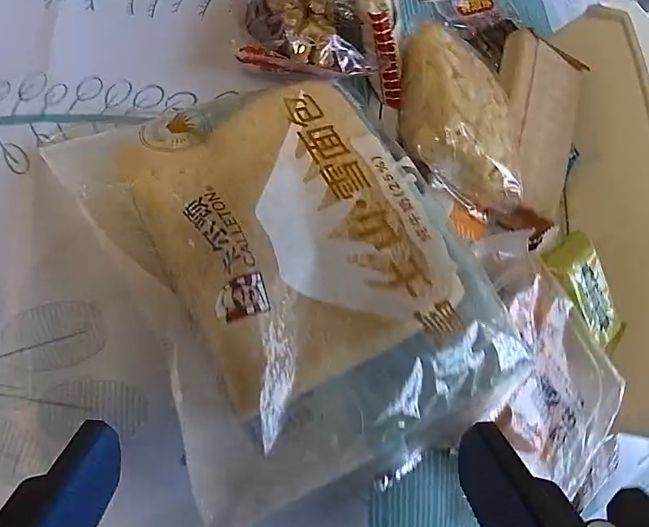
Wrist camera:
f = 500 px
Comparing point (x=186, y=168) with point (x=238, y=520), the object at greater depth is point (x=186, y=168).
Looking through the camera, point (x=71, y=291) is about 16.1 cm away.
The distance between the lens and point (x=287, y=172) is 16.7 cm.
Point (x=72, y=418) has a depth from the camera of 15.4 cm.
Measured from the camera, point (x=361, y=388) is 14.4 cm away.
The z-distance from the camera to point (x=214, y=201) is 13.9 cm.
